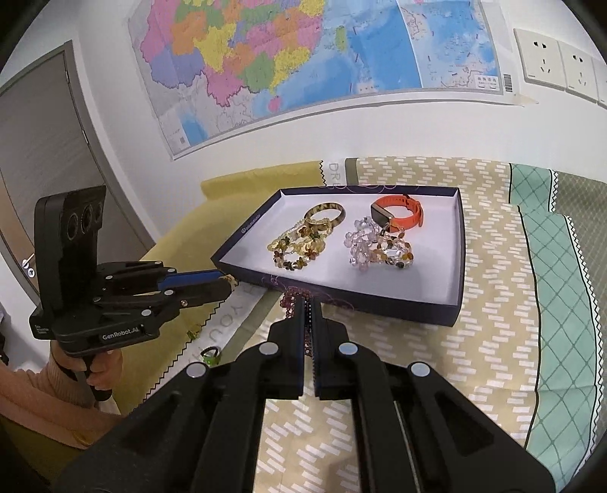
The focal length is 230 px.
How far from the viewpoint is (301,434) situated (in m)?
0.132

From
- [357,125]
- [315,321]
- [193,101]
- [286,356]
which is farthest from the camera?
[193,101]

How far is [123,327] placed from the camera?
4.03 inches

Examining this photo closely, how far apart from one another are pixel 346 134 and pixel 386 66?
149 mm

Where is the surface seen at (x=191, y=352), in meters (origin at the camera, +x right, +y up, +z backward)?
(-0.130, -0.123, -0.223)

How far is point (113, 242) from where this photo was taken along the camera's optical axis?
1.074 meters

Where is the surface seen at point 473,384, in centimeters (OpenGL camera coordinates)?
(12.4, -10.4, -11.5)

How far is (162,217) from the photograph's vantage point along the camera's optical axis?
1.113 metres

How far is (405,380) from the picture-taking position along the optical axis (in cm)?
6.6

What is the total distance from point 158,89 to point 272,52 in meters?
0.461

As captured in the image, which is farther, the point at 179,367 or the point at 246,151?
the point at 246,151

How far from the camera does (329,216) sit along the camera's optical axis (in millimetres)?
345

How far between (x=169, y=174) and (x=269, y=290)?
2.583 ft

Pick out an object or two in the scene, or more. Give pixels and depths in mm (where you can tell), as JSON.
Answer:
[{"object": "shallow dark-blue tray", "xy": [428, 277], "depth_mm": 209}, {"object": "dark-red beaded necklace", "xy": [290, 298]}, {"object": "small green ring", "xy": [210, 355]}]

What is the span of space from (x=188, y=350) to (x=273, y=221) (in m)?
0.240

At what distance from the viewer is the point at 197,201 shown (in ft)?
2.582

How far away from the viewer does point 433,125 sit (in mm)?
291

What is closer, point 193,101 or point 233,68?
point 233,68
